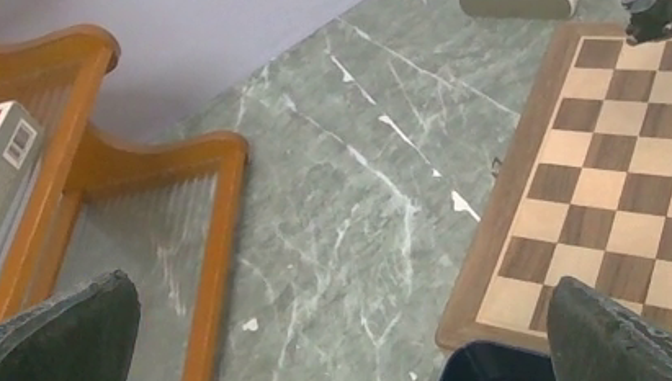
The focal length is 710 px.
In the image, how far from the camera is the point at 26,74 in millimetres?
553

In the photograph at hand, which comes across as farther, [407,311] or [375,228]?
[375,228]

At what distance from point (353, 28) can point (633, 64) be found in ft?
0.94

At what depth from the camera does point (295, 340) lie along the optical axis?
50.1cm

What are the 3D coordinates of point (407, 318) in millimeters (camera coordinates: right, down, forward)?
(49, 87, 477)

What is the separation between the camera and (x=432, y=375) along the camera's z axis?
0.44 meters

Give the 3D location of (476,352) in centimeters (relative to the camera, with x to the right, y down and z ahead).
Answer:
(7.9, 9.0, 38.9)

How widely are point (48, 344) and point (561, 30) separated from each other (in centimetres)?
51.9

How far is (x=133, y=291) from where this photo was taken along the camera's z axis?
5.90 inches

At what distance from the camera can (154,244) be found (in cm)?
61.1

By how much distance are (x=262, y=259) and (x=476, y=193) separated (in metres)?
0.17

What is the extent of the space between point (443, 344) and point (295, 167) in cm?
23.6

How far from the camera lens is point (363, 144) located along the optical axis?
59.5 centimetres

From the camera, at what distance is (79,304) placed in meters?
0.12

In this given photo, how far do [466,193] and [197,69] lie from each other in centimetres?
31.4

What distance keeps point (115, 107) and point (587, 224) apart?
45.5cm

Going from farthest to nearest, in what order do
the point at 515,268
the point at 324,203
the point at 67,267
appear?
the point at 67,267 → the point at 324,203 → the point at 515,268

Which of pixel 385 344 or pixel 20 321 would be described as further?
pixel 385 344

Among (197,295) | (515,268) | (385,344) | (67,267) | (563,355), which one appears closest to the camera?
(563,355)

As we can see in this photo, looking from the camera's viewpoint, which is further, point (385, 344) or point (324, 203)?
point (324, 203)

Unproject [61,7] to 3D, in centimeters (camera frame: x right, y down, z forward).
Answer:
(-23.2, -15.5, 60.9)

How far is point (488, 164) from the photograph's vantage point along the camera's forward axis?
530 millimetres

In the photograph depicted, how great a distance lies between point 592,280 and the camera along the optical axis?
41.4cm
